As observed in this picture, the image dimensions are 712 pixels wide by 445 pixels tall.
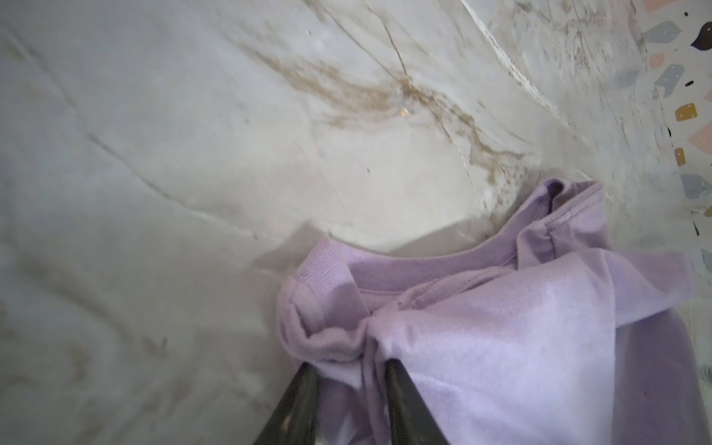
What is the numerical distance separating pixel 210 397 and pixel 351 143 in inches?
4.21

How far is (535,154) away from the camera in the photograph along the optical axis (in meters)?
0.192

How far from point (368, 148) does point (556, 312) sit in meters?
0.114

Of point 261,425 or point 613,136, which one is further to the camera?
point 613,136

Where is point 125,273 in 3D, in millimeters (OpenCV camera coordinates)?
(-71, 15, 75)

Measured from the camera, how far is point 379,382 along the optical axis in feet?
0.282

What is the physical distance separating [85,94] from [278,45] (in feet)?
0.225

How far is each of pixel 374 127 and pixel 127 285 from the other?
0.369 ft

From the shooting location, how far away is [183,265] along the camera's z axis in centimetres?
8.2

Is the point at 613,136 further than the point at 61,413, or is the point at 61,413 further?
the point at 613,136

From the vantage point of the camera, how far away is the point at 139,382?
0.072 m

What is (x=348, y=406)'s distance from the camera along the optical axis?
0.094m

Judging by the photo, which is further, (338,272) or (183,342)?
(338,272)

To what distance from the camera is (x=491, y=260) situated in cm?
14.9

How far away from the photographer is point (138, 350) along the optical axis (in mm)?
73

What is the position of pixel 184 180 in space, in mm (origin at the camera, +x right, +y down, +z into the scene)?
(-59, -13, 86)

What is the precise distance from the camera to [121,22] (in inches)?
3.36
